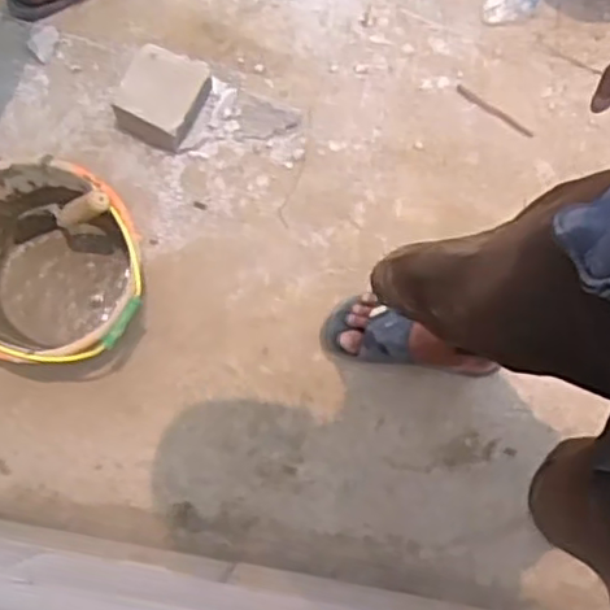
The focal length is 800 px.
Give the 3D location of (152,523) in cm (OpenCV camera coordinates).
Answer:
(-23.8, 34.1, 126.9)

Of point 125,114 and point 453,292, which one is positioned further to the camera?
point 125,114

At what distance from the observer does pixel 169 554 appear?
124.4 cm

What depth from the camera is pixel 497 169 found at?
1395mm

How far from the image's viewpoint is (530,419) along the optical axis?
1306 millimetres

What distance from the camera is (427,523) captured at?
1.281 m

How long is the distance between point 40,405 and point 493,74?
978 mm

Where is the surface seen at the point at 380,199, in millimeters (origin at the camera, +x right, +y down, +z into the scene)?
(133, -185, 1391)

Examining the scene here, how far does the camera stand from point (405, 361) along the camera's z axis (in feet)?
4.278

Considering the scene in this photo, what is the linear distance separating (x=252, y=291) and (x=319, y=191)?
0.210 metres

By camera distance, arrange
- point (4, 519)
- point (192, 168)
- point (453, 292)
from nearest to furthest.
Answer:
point (453, 292) → point (4, 519) → point (192, 168)

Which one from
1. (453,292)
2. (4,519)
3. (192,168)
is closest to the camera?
(453,292)

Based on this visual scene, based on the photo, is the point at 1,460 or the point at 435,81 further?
the point at 435,81

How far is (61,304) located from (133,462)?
282mm

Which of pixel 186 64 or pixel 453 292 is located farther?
pixel 186 64

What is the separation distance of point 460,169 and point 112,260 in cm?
62.1

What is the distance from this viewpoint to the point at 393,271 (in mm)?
865

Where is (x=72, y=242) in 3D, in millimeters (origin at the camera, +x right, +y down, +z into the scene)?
(-384, -104, 1324)

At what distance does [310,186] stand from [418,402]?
413 mm

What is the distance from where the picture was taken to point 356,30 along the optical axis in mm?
1461

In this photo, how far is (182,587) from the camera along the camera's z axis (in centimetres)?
95.0

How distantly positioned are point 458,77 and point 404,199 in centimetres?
25.8

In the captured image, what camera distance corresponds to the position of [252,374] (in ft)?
4.320
